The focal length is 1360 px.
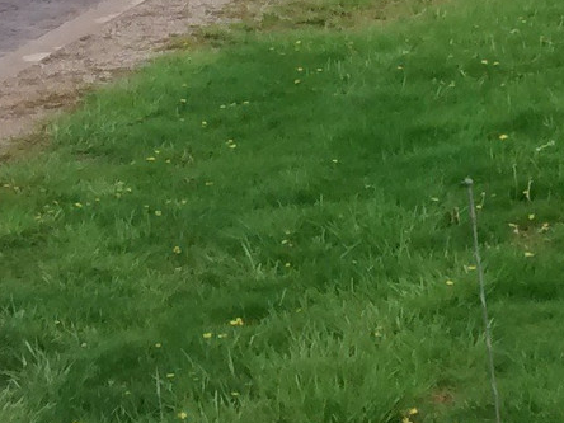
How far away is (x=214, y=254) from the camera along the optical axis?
531cm

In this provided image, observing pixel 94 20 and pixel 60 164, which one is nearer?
pixel 60 164

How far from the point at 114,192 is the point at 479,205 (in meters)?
1.60

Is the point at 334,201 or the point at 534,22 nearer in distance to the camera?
the point at 334,201

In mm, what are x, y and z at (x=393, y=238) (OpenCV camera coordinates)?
(431, 102, 5346)

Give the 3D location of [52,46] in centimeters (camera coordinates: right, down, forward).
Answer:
(-158, -114, 922)

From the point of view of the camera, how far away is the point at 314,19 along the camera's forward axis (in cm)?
965

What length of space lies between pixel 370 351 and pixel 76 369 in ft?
3.08

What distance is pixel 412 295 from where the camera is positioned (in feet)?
15.8

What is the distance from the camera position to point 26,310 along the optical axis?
15.7 ft

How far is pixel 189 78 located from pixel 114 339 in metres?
3.61

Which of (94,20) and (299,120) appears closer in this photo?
(299,120)

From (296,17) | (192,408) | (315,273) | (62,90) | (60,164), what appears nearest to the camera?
(192,408)

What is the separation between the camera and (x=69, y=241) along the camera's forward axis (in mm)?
5466

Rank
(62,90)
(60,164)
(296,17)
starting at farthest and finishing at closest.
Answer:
(296,17) > (62,90) > (60,164)

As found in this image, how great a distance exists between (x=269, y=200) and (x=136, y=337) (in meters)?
1.42

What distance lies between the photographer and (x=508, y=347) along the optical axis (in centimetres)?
442

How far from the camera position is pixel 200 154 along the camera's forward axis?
21.6 ft

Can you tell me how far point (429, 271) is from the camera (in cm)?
501

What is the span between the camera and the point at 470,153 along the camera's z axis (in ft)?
20.4

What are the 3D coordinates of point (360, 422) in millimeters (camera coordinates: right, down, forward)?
(224, 609, 4011)

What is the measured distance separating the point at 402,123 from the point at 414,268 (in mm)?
1814

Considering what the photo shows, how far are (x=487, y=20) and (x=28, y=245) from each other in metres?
4.42
